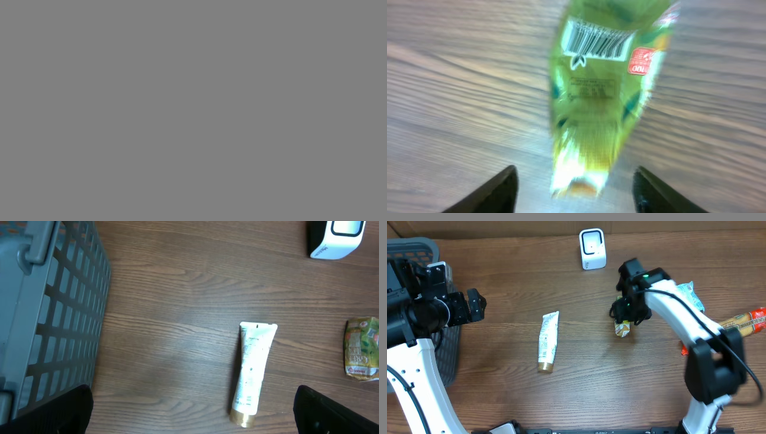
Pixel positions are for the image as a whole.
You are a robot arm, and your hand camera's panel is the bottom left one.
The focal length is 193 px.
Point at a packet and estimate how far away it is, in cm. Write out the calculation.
Pixel: (361, 349)
Opposite edges: (361, 317), (361, 380)
Size in pixels = 380 - 317 = 63 px
Actual size ~ 14.1 cm
Depth = focal length * actual size / size in pixels = 193 * 14.1 / 63 = 43.2 cm
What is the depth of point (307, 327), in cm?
45.1
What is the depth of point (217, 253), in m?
0.45
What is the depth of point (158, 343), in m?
0.41
